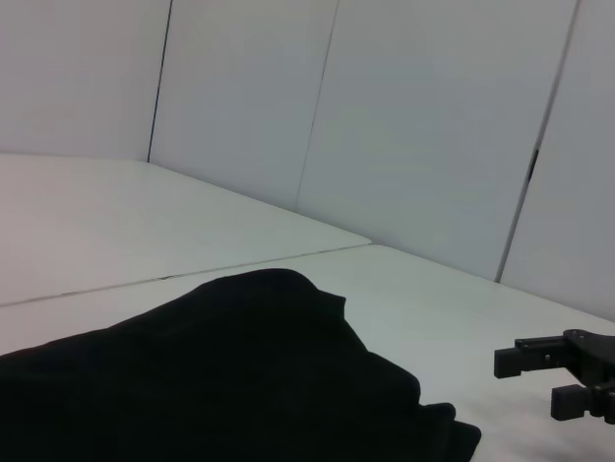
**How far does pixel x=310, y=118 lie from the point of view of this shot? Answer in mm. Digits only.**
1033

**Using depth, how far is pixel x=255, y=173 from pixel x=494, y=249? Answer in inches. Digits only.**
17.9

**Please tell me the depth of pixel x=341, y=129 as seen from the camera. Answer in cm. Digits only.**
100.2

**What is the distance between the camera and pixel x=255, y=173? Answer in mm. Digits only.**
1109

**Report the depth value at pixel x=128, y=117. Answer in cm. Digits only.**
117.5

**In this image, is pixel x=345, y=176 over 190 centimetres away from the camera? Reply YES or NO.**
NO

